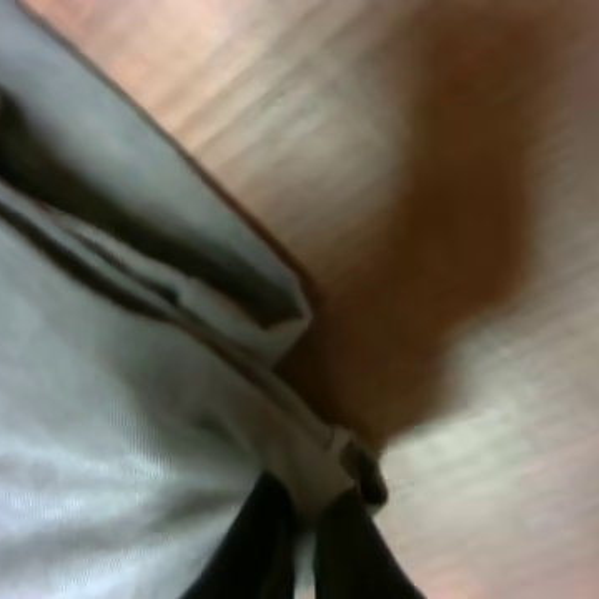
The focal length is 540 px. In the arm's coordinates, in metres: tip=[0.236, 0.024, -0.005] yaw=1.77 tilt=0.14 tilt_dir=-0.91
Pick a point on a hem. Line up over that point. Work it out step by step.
Hem: pixel (316, 483)
Going straight down, the gripper lands at: (307, 465)
Offset right in the image ≈ 0.003 m
Offset up in the image ≈ 0.010 m, ignoring height (the point only appears below the landing spot because of the viewpoint)
Image right, in the arm's axes = (cos(yaw), sin(yaw)) = (cos(1.77), sin(1.77)) = (-0.198, 0.980)
Image up, in the arm's axes = (-sin(yaw), cos(yaw)) = (-0.980, -0.198)
Move = offset right · image right + offset up · image up = 0.003 · (-0.198, 0.980) + 0.010 · (-0.980, -0.198) = (-0.010, 0.001) m
Target = tip + move = (0.236, 0.024) + (-0.010, 0.001) = (0.226, 0.025) m
Length of the move = √((-0.010)² + 0.001²) = 0.010 m
Lined up before the move (within 0.02 m)? 0.010 < 0.02, so yes
